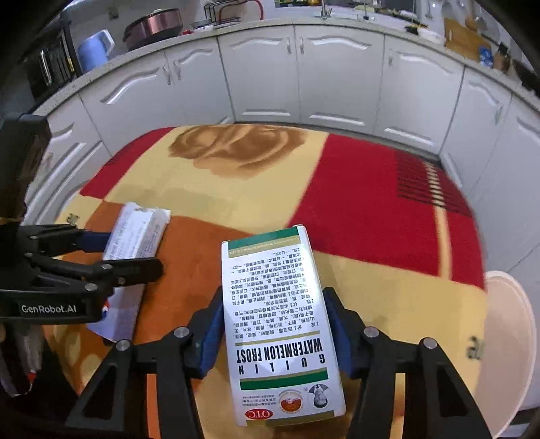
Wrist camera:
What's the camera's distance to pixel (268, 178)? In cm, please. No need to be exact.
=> 19 cm
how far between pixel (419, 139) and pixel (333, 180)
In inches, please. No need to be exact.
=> 49 in
